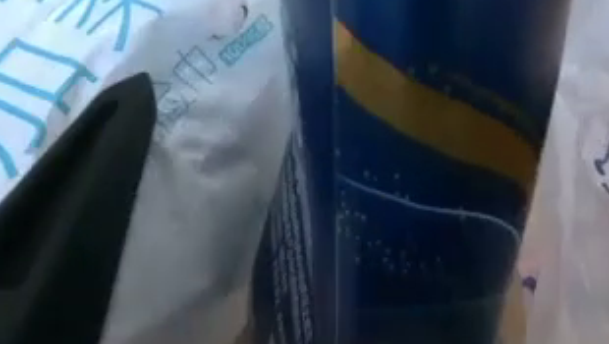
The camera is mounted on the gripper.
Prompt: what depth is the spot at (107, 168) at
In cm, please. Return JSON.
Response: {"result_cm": 9.9}

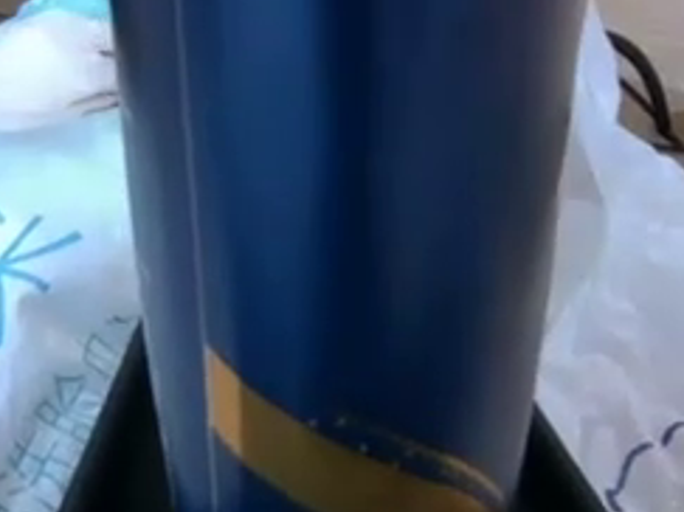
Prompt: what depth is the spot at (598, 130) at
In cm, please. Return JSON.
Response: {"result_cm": 20.8}

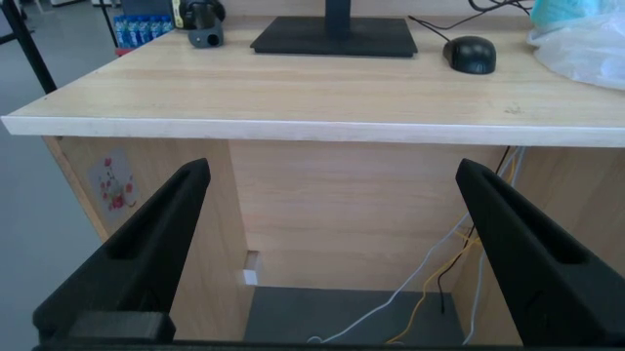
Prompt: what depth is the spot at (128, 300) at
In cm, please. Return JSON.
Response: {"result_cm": 7.0}

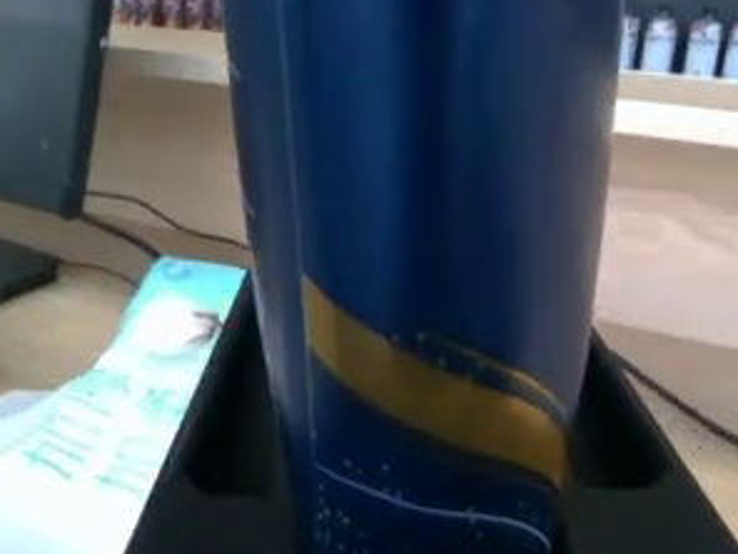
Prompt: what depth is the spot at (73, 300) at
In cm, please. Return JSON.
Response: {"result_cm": 60.1}

